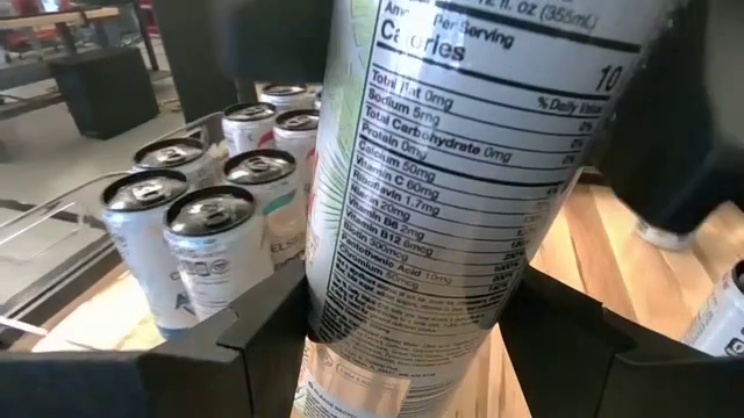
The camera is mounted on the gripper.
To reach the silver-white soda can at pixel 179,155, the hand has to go left.
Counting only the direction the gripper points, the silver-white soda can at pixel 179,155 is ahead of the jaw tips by 18.3 centimeters.
